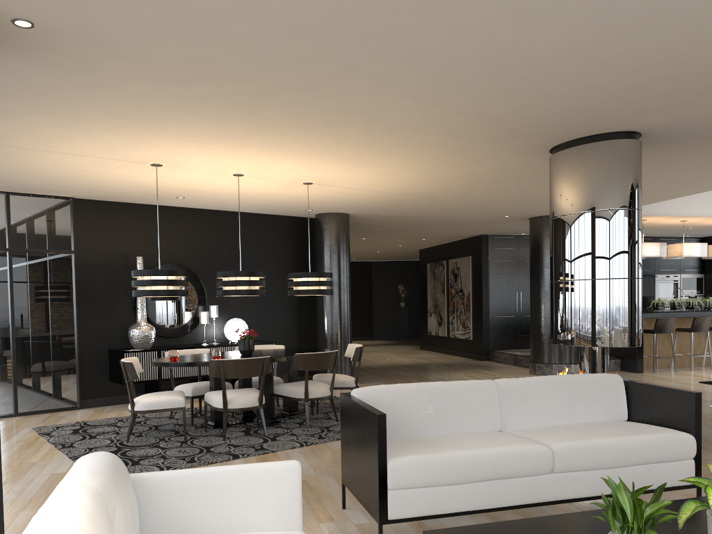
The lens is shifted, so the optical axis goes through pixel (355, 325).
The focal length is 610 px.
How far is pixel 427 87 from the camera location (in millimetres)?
4074

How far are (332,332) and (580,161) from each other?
16.8ft

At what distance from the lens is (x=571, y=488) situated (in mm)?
3448

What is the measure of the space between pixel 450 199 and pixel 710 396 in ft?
14.2

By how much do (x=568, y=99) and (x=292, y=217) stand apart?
20.0 feet

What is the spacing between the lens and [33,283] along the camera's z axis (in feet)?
25.0

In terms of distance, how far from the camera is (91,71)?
369cm

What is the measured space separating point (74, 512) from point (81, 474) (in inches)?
12.3

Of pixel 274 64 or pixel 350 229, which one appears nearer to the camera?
pixel 274 64

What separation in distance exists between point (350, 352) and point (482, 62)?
4.52 m

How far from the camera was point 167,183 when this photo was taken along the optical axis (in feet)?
23.4

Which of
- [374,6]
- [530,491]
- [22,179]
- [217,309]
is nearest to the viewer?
[374,6]

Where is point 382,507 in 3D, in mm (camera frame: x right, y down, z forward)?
(134, 934, 3161)

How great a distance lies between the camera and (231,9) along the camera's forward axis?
2940 mm

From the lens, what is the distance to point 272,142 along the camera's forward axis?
5.37m

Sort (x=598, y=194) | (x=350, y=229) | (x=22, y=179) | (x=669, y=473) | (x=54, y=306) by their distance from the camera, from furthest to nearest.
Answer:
(x=350, y=229), (x=54, y=306), (x=22, y=179), (x=598, y=194), (x=669, y=473)

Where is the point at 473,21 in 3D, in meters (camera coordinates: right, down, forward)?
(0.60, -1.54, 3.11)

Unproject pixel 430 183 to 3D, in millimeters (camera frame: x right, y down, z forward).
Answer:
(897, -1712, 7368)

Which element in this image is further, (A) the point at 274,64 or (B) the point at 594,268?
(B) the point at 594,268

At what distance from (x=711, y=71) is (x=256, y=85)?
9.45 ft

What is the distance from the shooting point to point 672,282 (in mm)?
14496

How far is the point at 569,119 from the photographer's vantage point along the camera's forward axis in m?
4.84

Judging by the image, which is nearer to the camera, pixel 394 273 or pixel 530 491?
pixel 530 491
